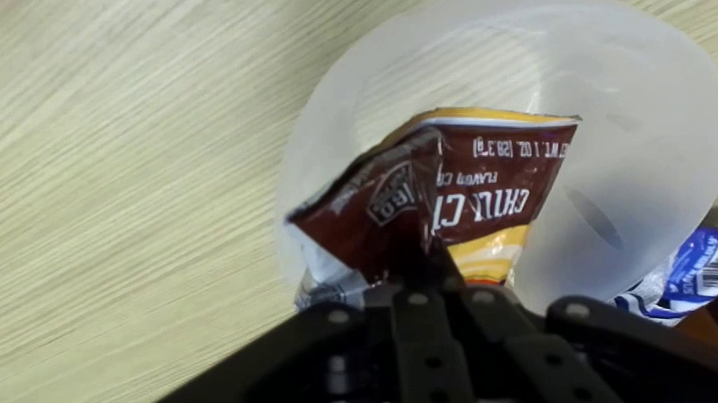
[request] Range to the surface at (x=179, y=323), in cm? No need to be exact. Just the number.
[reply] 42
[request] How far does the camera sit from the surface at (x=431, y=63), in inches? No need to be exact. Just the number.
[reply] 12
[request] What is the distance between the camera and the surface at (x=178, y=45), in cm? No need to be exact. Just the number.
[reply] 28
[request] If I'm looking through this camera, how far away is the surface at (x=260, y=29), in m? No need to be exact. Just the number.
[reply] 0.28
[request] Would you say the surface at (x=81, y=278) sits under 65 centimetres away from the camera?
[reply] Yep
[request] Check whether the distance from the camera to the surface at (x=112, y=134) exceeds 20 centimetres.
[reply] Yep
